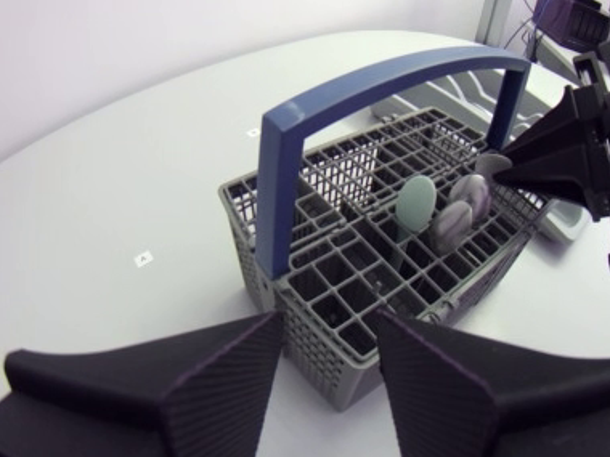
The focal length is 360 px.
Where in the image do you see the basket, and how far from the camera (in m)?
(344, 275), 0.200 m

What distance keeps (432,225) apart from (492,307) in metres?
0.166

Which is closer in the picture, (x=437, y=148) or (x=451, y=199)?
(x=451, y=199)

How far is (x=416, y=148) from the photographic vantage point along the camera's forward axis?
0.891ft

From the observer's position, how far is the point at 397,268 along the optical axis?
20.3cm

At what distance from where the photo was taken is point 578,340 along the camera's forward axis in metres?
0.275

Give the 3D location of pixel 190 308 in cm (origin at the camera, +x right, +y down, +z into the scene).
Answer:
(-10.3, 7.1, 30.8)

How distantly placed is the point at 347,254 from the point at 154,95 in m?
0.523

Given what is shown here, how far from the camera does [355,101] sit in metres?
0.137

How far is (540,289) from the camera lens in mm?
318

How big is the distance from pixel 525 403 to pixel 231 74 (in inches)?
26.28

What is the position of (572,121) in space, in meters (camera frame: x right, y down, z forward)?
(0.167, -0.068, 0.177)

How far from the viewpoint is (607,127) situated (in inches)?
6.13

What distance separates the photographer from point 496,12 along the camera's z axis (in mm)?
755

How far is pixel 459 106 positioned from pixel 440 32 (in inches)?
32.09

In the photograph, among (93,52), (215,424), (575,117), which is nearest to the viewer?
(215,424)

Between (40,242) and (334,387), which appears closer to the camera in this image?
(334,387)

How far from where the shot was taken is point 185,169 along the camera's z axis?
0.434m
